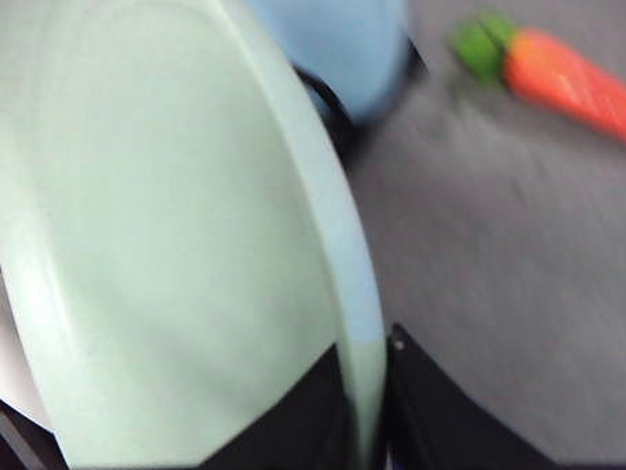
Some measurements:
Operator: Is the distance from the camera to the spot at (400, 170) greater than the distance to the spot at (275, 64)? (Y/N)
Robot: Y
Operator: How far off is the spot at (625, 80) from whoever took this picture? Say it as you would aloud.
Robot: forty centimetres
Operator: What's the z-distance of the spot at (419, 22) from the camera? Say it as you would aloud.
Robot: forty-nine centimetres
